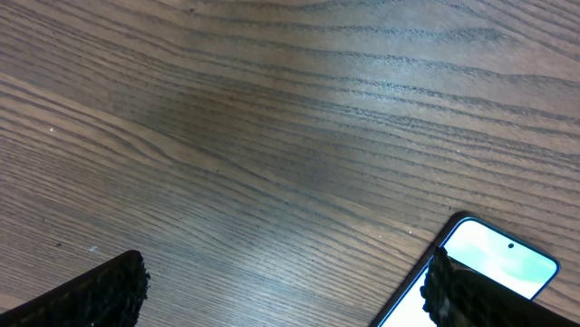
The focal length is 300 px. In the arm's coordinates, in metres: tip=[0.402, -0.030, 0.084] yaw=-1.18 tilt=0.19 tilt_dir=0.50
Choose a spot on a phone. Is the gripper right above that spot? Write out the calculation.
Phone: at (488, 250)
Where the gripper would land: (293, 180)
Gap right in the picture ≈ 0.122 m
Gap up in the picture ≈ -0.040 m
Picture right, in the arm's axes = (cos(yaw), sin(yaw)) = (cos(-1.18), sin(-1.18)) = (0.381, -0.925)
Picture up, in the arm's axes = (-sin(yaw), cos(yaw)) = (0.925, 0.381)
Move = gap right × picture right + gap up × picture up = 0.122 × (0.381, -0.925) + (-0.040) × (0.925, 0.381) = (0.009, -0.128) m
Goal = tip + move = (0.402, -0.030) + (0.009, -0.128) = (0.411, -0.158) m
Distance to move = √(0.009² + (-0.128)²) = 0.128 m
Lined up (within 0.02 m)? 0.128 ≥ 0.02, so no
